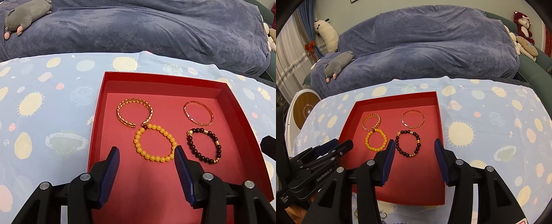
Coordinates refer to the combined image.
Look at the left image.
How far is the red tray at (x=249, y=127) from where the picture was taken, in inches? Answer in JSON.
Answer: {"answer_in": 7.3}
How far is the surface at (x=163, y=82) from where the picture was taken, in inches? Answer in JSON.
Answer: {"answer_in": 9.8}
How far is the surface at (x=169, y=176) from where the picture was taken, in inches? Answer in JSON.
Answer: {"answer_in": 7.1}
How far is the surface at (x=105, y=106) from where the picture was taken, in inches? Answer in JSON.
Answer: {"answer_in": 9.6}
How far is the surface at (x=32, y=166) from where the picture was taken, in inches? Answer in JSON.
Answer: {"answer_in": 6.4}
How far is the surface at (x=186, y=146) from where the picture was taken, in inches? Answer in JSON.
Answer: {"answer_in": 8.3}
